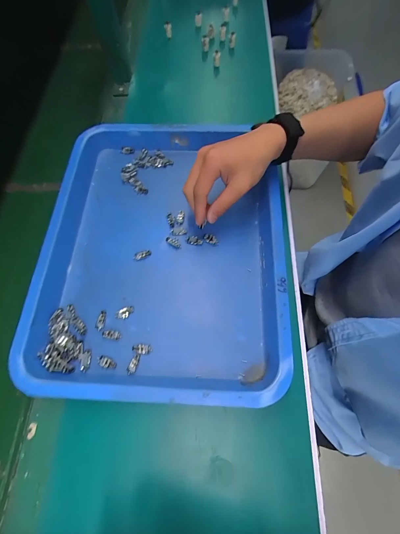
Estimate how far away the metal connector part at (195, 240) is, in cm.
39.7
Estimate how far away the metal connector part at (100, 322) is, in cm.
36.0
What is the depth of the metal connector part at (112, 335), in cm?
35.2
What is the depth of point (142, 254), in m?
0.388
